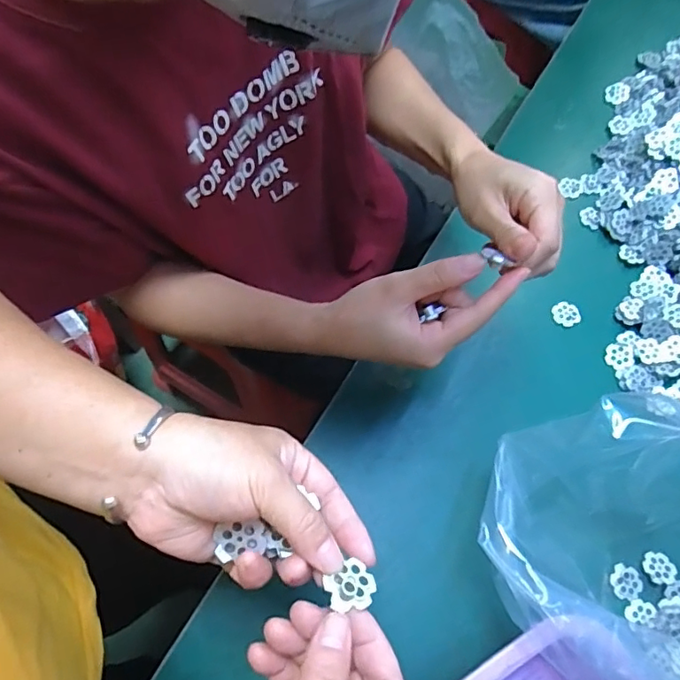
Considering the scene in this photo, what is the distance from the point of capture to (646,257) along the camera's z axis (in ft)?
1.790

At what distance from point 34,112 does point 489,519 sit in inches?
14.89

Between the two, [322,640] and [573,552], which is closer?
[322,640]

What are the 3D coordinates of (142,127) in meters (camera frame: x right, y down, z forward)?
(-0.122, -0.132, 0.336)

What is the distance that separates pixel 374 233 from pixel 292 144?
0.734 feet

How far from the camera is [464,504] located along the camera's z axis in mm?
448

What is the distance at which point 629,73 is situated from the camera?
0.637 m

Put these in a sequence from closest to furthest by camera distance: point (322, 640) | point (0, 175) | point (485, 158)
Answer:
point (322, 640) < point (0, 175) < point (485, 158)

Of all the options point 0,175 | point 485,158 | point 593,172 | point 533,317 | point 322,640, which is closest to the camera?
point 322,640

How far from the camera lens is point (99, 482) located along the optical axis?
0.803 feet

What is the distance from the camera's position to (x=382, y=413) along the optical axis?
0.487m

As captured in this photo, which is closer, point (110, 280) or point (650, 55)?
point (110, 280)

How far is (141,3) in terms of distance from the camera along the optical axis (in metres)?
0.282

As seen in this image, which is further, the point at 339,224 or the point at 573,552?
the point at 339,224

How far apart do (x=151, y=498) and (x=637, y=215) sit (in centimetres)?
53.5

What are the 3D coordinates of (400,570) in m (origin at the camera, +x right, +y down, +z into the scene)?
(0.049, 0.184, 0.434)

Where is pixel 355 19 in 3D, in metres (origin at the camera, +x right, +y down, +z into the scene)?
(0.006, -0.129, 0.218)

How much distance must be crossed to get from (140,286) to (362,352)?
0.210 metres

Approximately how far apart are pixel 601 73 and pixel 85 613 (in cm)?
74.8

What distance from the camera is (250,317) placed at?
413mm

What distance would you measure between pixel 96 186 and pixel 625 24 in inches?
25.99

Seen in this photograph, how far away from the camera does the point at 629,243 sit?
553 mm

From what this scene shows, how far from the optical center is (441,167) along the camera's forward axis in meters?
0.420
